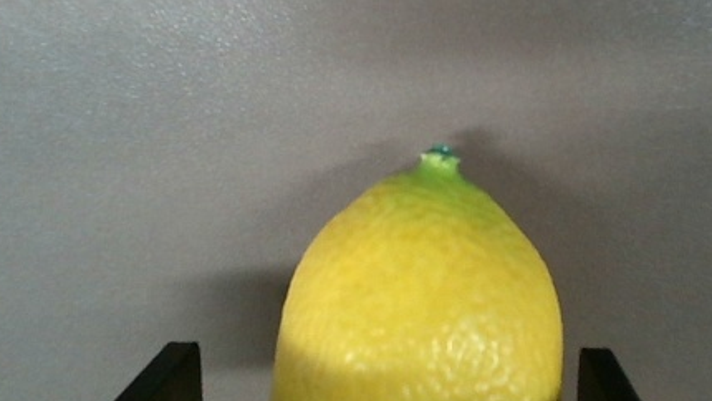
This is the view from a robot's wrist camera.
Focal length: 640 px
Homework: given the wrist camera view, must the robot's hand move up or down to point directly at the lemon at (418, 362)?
up
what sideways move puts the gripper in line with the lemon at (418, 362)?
0.8 cm right
